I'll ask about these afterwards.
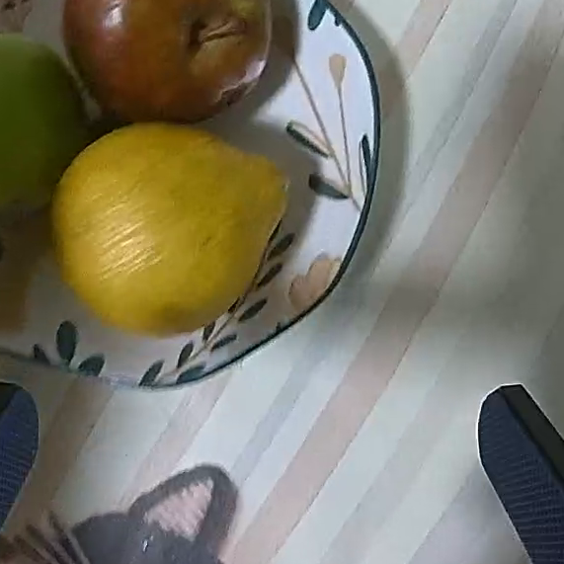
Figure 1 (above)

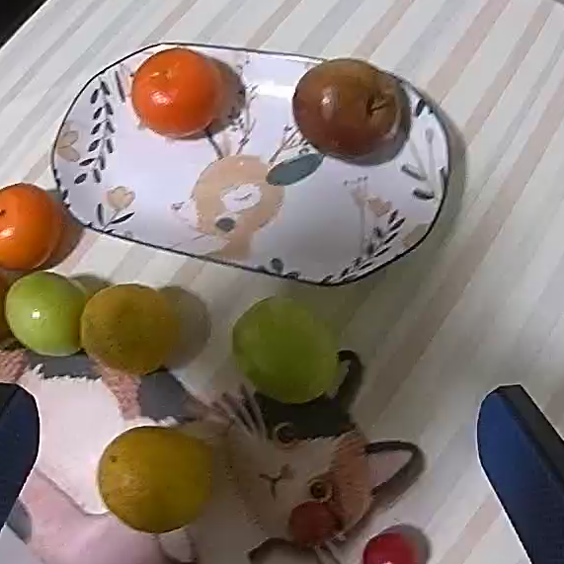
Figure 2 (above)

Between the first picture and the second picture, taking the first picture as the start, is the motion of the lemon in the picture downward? yes
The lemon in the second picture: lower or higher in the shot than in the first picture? lower
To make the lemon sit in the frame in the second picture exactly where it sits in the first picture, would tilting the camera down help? yes
